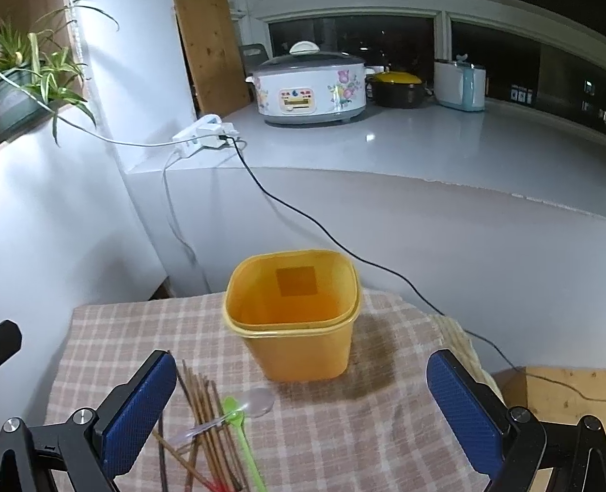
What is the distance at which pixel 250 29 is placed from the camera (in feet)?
3.046

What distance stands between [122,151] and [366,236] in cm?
55.1

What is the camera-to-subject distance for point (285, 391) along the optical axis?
1.171ft

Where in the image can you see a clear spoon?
(255, 402)

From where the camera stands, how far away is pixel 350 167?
0.433 metres

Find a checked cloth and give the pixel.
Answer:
[357, 477]

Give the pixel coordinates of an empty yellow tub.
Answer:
(294,317)

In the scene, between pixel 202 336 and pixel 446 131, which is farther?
pixel 446 131

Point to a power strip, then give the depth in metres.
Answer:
(207, 136), 0.557 metres

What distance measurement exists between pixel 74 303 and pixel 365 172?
0.617m

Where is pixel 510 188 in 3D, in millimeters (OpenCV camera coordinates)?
(304, -89, 356)

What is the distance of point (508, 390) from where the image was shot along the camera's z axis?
1.839 ft

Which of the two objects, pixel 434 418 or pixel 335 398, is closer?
pixel 434 418

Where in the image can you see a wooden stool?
(599, 409)

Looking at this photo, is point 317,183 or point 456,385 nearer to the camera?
point 456,385

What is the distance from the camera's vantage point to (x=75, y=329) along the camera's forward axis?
458 mm

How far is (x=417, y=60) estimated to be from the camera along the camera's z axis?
2.930 ft

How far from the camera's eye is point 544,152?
48.1 centimetres

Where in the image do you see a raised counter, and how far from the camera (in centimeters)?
(454, 153), 46.2 centimeters

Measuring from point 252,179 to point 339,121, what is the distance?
29.1 centimetres

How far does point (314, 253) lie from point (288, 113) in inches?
14.94

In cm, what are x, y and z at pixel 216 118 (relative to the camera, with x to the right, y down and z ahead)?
(-19.0, -28.5, 60.0)

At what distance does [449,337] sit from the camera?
38.4 centimetres
